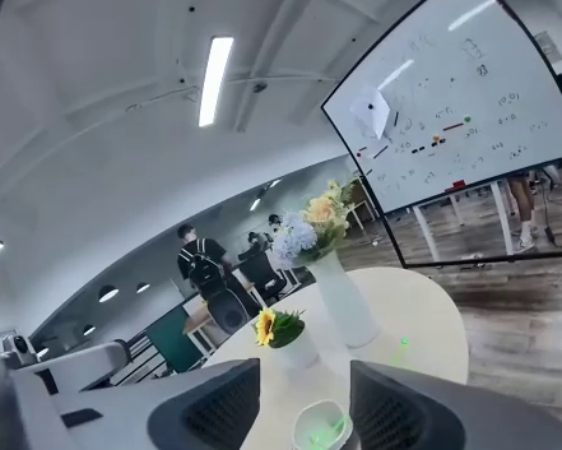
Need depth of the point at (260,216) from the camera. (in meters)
4.974 meters or so.

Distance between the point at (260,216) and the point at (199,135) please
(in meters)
About 2.333 meters, straight-line.

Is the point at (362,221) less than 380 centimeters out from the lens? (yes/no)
No.

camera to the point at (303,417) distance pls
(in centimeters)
It's 19.7 centimeters away.

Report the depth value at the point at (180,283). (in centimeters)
412.5 centimeters from the camera.

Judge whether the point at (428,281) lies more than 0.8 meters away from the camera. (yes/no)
No.

